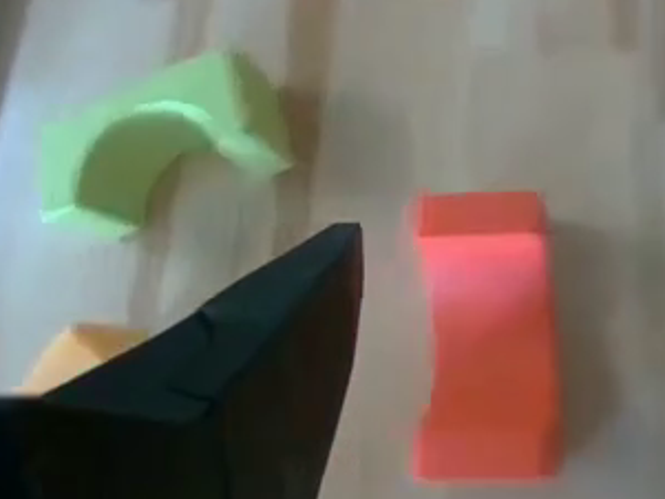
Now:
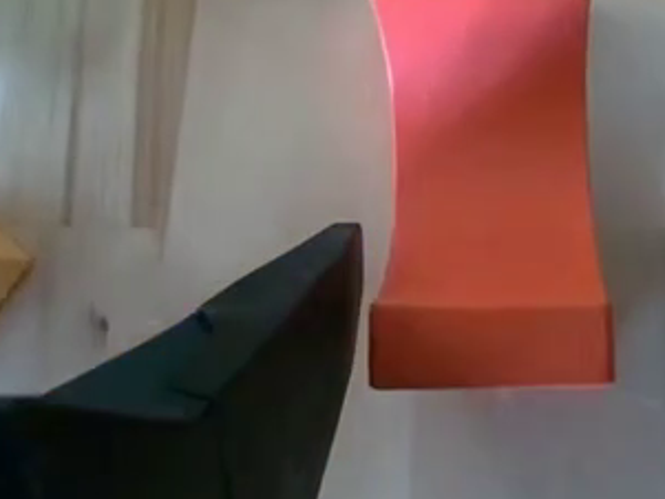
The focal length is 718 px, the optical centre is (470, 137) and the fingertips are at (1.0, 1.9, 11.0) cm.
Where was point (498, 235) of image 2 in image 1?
[492, 388]
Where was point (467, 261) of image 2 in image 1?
[472, 405]
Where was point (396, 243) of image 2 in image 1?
[434, 396]
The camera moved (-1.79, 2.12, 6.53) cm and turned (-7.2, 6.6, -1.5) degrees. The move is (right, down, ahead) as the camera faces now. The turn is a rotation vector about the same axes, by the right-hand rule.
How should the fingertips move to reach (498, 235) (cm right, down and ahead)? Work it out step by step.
Same point in image 1: (492, 388)
Lens distortion: small
Without the rotation = (492, 388) rotated by (7.2, -6.6, 1.5) degrees = (404, 291)
Parallax in x = 404 - 498 = -94 px
Pixels from centre = 404 - 470 = -66 px
Depth = (focal length * move right - pixels from centre * move ahead) / parallax = (718 * (-1.79) - (-66) * 6.53) / (-94) = (-1285.22 - (-430.98)) / (-94) = -854.24 / (-94) = 9.1 cm
Right of the camera = (x - centre x) * depth / focal length = (498 - 470) * 9.1 / 718 = 0.4 cm
Down from the camera = (y - centre y) * depth / focal length = (235 - 137) * 9.1 / 718 = 1.2 cm
Offset = (right, down, depth) - fingertips = (0.4, 1.2, 9.1) - (1.0, 1.9, 11.0) = (-0.6, -0.7, -1.9) cm
Between the fingers? maybe
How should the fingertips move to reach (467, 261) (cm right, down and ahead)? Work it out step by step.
Same point in image 1: (472, 405)
Lens distortion: small
Without the rotation = (472, 405) rotated by (7.2, -6.6, 1.5) degrees = (385, 307)
Parallax in x = 385 - 467 = -82 px
Pixels from centre = 385 - 470 = -85 px
Depth = (focal length * move right - pixels from centre * move ahead) / parallax = (718 * (-1.79) - (-85) * 6.53) / (-82) = (-1285.22 - (-555.05)) / (-82) = -730.17 / (-82) = 8.9 cm
Right of the camera = (x - centre x) * depth / focal length = (467 - 470) * 8.9 / 718 = 0.0 cm
Down from the camera = (y - centre y) * depth / focal length = (261 - 137) * 8.9 / 718 = 1.5 cm
Offset = (right, down, depth) - fingertips = (0.0, 1.5, 8.9) - (1.0, 1.9, 11.0) = (-1.0, -0.4, -2.1) cm
Between the fingers? maybe
